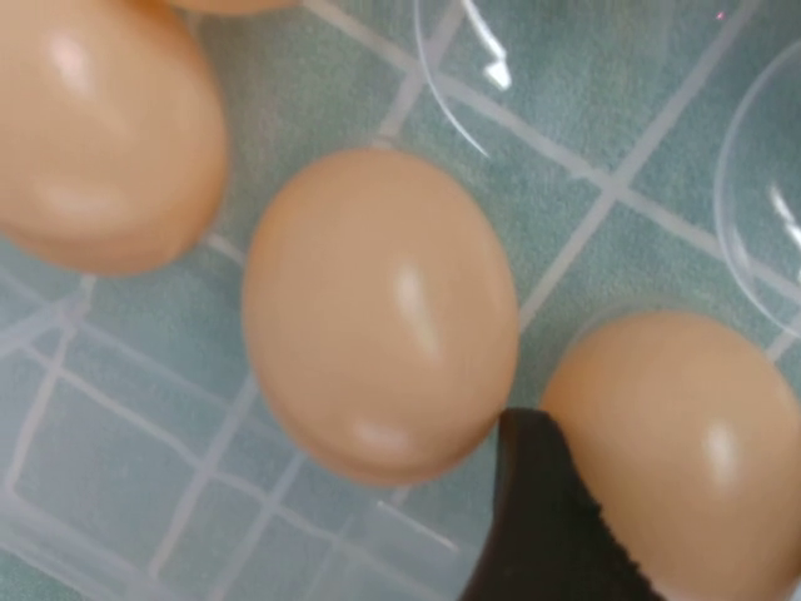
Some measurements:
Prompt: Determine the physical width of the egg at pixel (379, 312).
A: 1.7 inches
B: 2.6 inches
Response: A: 1.7 inches

